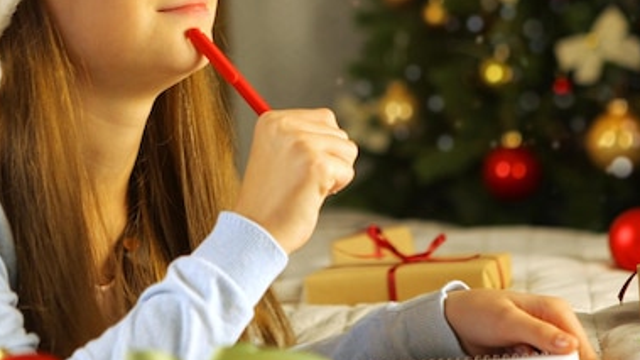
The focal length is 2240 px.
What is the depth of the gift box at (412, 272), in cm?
198.9
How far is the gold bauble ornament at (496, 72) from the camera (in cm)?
281.4
